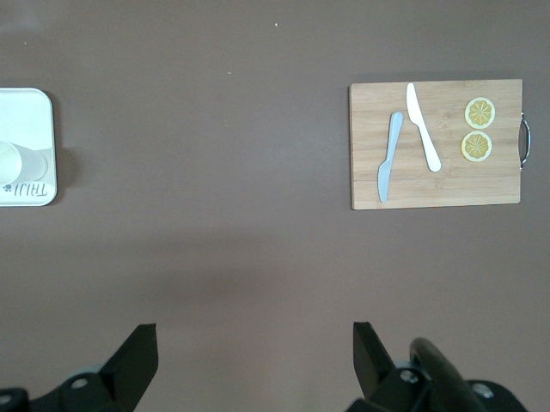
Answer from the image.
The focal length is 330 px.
Question: Tell me the distance from the camera to the tray at pixel (43, 111).
Answer: approximately 24.5 in

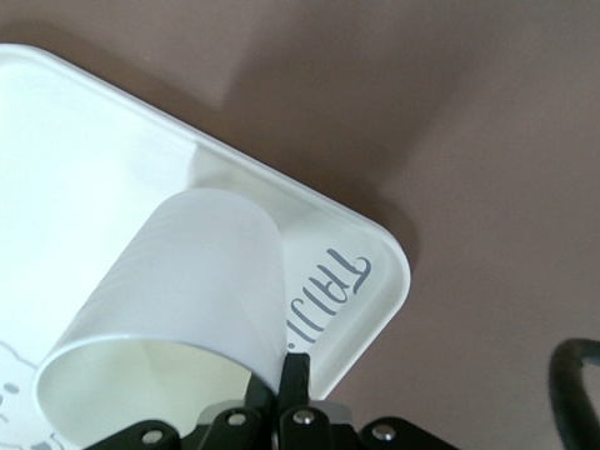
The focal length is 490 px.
Question: Tell me the distance from the camera to the tray at pixel (25, 176).
Answer: approximately 9.1 in

